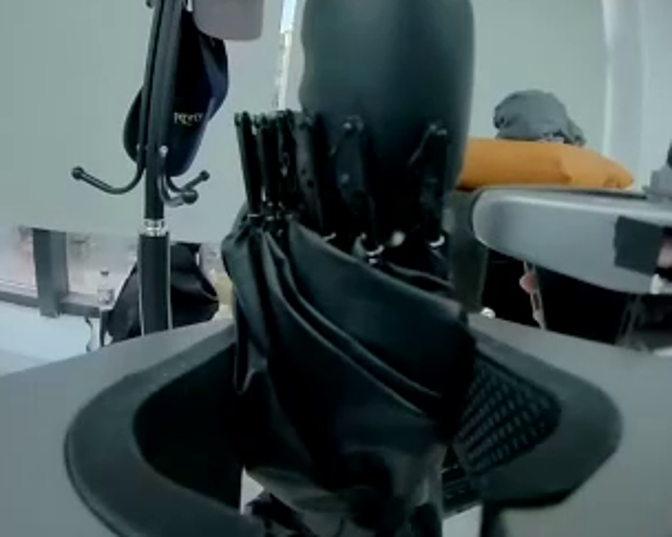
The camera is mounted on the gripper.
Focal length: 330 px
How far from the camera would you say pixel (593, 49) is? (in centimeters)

~126.8 centimeters.

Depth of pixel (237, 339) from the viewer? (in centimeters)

~9.9 centimeters.

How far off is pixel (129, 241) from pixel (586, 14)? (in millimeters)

~2514 millimeters.

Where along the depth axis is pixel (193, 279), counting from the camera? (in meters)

~1.112 meters.

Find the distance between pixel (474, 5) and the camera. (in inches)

~40.8 inches.

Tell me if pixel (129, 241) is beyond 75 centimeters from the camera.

Yes.

